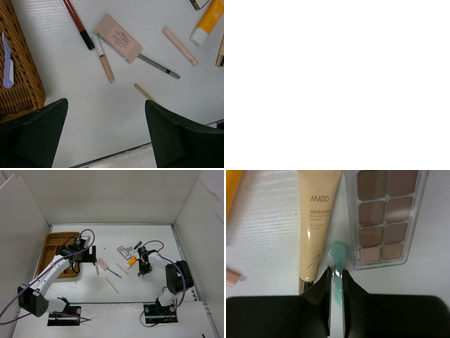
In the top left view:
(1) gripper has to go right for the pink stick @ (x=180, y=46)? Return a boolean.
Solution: True
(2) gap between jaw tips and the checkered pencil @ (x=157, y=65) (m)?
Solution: The gap is 0.212 metres.
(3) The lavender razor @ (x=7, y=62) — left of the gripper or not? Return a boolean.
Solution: True
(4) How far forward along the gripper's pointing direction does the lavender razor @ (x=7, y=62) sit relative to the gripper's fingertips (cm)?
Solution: Looks like 9.7 centimetres.
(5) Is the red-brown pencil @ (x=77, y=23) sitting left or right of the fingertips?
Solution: My answer: left.
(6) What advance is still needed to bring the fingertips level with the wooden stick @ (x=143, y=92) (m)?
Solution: Roughly 0.118 metres ahead of the tips.
